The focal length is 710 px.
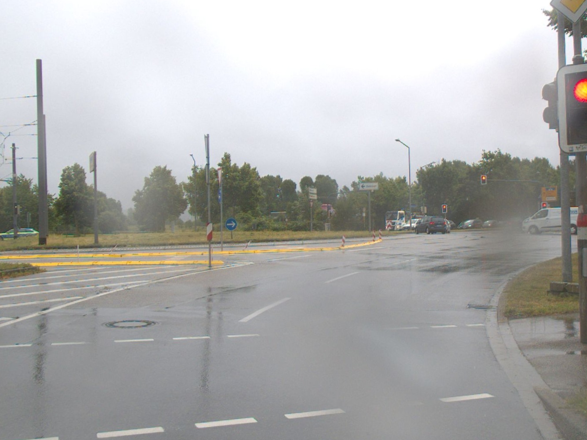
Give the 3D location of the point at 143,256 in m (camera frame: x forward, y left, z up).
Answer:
(26.47, 5.51, -1.27)

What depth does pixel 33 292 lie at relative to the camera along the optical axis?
1423 cm

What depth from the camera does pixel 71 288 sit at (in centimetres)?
1494

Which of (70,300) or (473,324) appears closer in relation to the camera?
(473,324)

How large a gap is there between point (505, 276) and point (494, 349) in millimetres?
8673

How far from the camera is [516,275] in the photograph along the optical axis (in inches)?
655

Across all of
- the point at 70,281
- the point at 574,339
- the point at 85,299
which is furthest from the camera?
the point at 70,281

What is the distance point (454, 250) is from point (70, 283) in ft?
53.9

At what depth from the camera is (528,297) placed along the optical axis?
1210 centimetres

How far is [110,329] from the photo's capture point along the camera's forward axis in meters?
9.55

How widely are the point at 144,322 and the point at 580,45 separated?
675 centimetres

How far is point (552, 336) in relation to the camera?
8688 millimetres

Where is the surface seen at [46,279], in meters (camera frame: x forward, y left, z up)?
(17.35, 5.92, -1.36)

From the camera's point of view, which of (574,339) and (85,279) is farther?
(85,279)

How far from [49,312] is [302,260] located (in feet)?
41.1

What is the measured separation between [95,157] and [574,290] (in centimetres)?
2466

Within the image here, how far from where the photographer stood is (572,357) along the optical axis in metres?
7.59

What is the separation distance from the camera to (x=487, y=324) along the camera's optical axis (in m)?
10.3

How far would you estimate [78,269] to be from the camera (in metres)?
19.9

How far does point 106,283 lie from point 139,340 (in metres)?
7.90

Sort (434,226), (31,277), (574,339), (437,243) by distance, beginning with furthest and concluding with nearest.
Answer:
(434,226) > (437,243) > (31,277) > (574,339)

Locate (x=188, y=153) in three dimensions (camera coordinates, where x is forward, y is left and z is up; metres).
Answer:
(20.76, 3.04, 1.85)

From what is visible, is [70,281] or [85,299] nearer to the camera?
[85,299]
